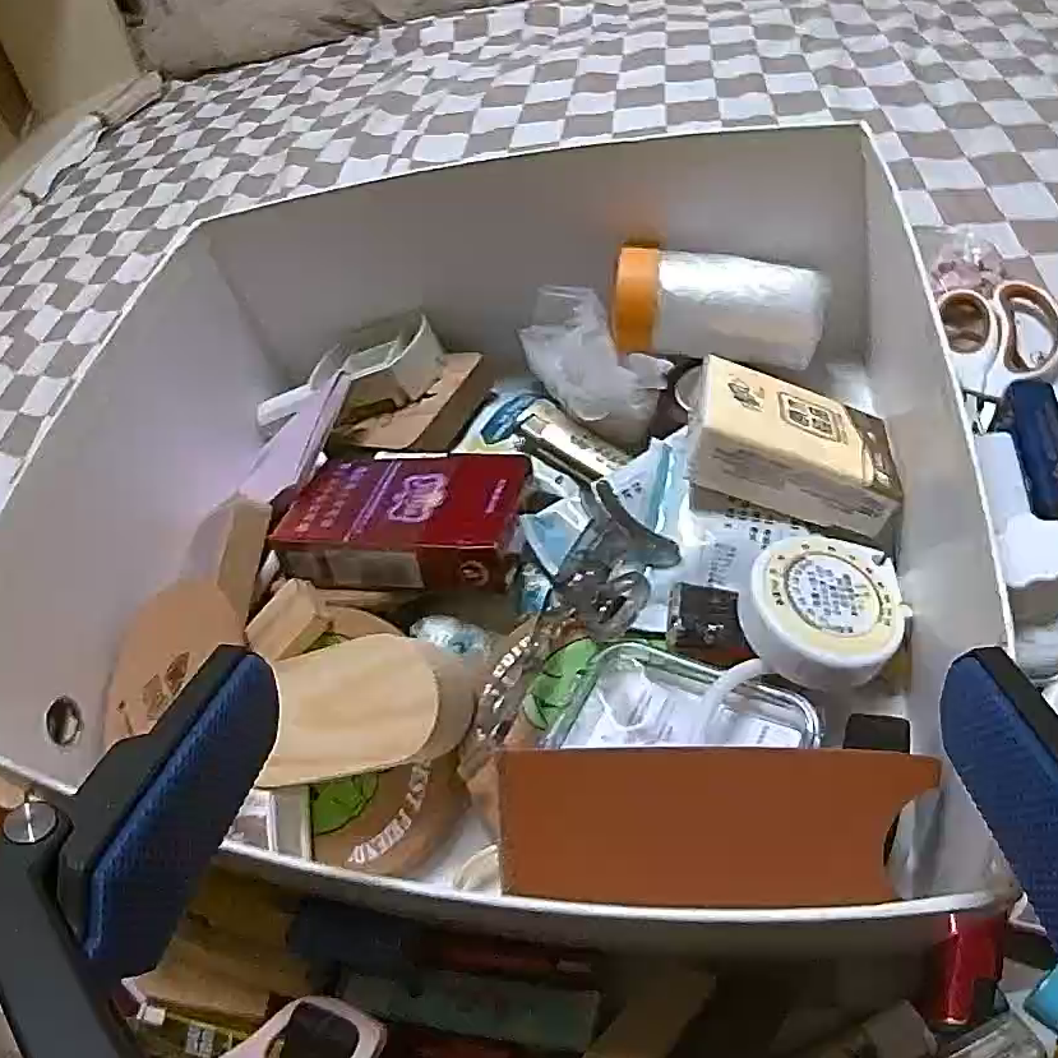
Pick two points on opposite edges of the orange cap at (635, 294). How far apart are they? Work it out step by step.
Actual size: about 4.3 cm
Endpoints: (632, 352), (639, 243)
Size in the image = sqrt((639 - 632)^2 + (352 - 243)^2) = 109 px
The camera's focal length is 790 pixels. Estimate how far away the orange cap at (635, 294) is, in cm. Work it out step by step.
Distance from the camera = focal length * actual size / size in the image = 790 * 4.3 / 109 = 31.2 cm
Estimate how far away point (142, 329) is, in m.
0.297
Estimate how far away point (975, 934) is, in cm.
16.6
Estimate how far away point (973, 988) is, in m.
0.155
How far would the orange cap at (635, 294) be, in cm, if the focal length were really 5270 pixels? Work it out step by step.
Distance from the camera = focal length * actual size / size in the image = 5270 * 4.3 / 109 = 207.9 cm
